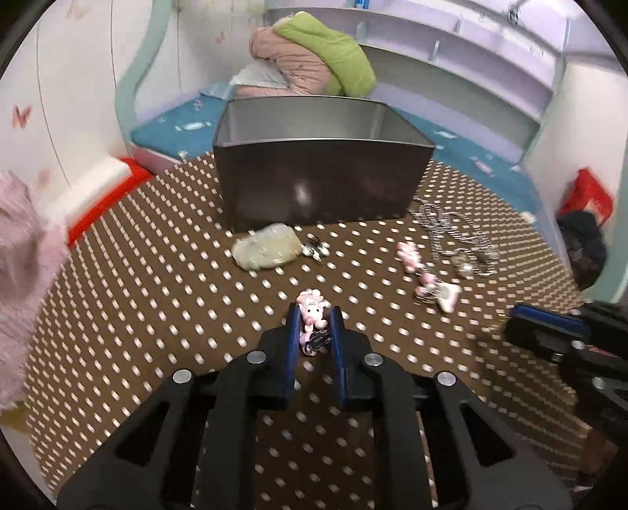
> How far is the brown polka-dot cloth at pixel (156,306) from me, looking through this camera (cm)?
12.4cm
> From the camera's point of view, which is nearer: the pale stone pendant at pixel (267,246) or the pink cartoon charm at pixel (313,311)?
the pink cartoon charm
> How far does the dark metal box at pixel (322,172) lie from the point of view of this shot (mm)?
141mm
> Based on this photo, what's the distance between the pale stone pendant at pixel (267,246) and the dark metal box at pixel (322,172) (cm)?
5.7cm
